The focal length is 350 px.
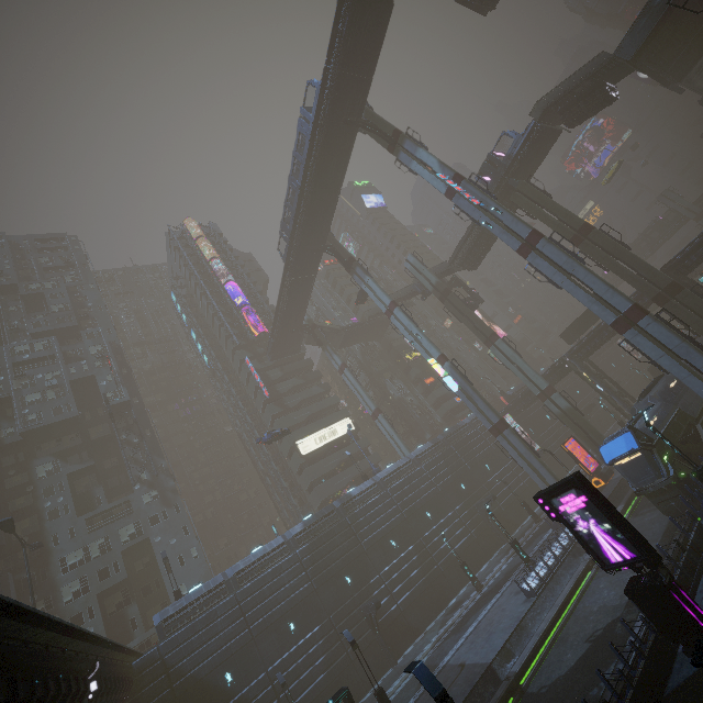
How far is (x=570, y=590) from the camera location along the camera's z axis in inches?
853

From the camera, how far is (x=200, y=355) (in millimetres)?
72062

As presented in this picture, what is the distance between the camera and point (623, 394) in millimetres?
43438

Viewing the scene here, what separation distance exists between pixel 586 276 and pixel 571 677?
23.9 metres

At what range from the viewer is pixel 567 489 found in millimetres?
13344

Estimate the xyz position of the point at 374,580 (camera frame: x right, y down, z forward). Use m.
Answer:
(2.16, 22.01, 33.78)

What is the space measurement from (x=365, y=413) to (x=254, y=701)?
51.8 meters

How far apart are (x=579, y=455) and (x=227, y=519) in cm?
6305

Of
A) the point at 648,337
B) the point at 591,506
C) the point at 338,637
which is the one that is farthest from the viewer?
the point at 338,637

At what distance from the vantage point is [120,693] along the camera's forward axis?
837 inches

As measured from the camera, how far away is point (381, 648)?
3034cm

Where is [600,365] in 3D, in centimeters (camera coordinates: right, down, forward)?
(5123, 283, 7238)

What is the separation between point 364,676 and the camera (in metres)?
29.1

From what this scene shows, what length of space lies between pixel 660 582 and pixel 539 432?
47.0m

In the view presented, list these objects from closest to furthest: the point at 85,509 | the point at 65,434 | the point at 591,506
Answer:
the point at 591,506
the point at 85,509
the point at 65,434

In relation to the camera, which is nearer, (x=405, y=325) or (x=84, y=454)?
(x=405, y=325)

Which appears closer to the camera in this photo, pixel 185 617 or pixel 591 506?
pixel 591 506

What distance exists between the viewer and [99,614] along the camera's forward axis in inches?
1451

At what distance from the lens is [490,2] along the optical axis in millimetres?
35969

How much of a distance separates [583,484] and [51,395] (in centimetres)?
5934

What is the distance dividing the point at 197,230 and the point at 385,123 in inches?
2271

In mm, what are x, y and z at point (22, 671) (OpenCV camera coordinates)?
(-9330, 9081, 9969)

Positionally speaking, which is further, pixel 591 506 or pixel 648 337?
pixel 648 337
